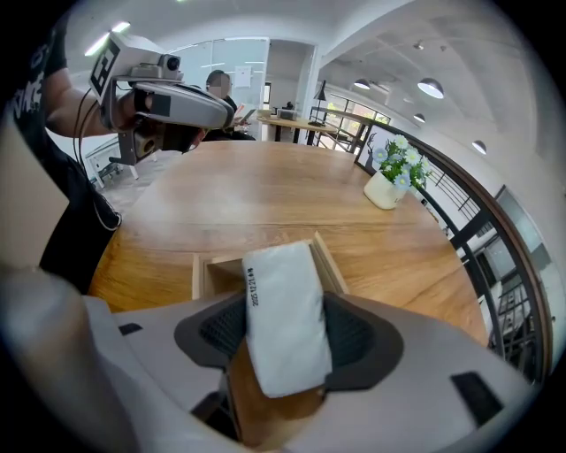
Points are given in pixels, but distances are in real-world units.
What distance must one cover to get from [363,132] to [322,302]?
5.331 ft

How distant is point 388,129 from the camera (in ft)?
1.16

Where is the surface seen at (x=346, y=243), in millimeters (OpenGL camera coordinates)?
(118, -36, -242)

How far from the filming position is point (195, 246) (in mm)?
201

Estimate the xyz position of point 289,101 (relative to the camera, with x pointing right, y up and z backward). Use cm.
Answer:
(18.1, 449.0, -382.3)

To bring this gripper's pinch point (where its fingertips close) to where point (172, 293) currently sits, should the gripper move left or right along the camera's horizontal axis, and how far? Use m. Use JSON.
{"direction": "left", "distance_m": 0.155}

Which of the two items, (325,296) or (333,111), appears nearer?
(325,296)

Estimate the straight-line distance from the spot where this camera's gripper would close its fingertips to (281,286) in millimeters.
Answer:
20

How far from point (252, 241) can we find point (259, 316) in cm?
15.3

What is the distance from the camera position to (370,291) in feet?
0.60

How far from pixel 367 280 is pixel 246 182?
344mm

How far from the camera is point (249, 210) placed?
270 millimetres

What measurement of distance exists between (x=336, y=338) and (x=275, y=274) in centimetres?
6.0

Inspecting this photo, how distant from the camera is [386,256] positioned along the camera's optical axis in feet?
0.76

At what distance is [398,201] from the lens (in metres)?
0.32

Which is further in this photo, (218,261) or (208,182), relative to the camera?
(208,182)

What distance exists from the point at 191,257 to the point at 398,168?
1.487ft

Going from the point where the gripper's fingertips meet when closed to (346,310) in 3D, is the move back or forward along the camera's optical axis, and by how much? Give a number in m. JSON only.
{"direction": "back", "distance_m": 0.041}

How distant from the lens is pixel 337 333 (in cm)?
6.8

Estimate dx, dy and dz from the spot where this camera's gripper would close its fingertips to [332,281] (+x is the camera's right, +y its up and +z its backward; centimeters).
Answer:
(5.1, 0.1, -0.7)

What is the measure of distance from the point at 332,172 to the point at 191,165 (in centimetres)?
48.7

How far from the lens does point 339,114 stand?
1.38m

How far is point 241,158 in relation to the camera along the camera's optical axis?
431 millimetres

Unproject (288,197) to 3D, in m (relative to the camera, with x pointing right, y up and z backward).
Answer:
(0.010, 0.064, -0.311)

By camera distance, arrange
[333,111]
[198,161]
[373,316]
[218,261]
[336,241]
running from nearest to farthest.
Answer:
[373,316] → [218,261] → [336,241] → [198,161] → [333,111]

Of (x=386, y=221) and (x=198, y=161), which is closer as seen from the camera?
(x=386, y=221)

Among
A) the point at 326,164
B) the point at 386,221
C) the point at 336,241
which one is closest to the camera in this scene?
the point at 336,241
